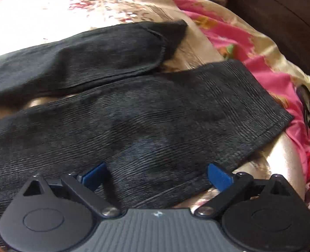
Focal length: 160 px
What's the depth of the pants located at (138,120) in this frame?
0.168 metres
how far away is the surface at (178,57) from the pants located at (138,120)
0.142 metres
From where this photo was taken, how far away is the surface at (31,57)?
0.205 metres
